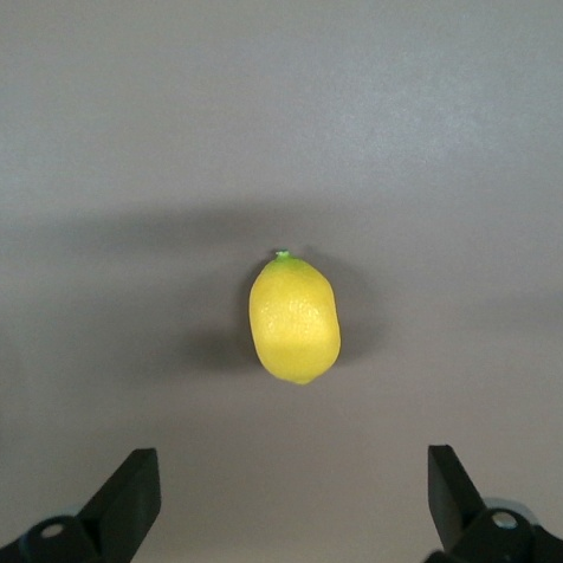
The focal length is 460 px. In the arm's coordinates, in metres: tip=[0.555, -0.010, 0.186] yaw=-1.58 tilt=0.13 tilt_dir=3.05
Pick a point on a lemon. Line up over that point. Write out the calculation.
Lemon: pixel (291, 302)
Where the gripper would land: (307, 328)
Error right in the picture: about -0.010 m
Error up in the picture: about 0.017 m
Picture right, in the arm's axes = (cos(yaw), sin(yaw)) = (cos(-1.58), sin(-1.58)) = (-0.009, -1.000)
Picture up, in the arm's axes = (-sin(yaw), cos(yaw)) = (1.000, -0.009)
Move = error right * picture right + error up * picture up = -0.010 * (-0.009, -1.000) + 0.017 * (1.000, -0.009) = (0.017, 0.010) m
Goal = tip + move = (0.555, -0.010) + (0.017, 0.010) = (0.572, 0.000) m
Distance to move = sqrt(0.017^2 + 0.010^2) = 0.01972 m
Lined up already (within 0.02 m)? 0.01972 < 0.02, so yes
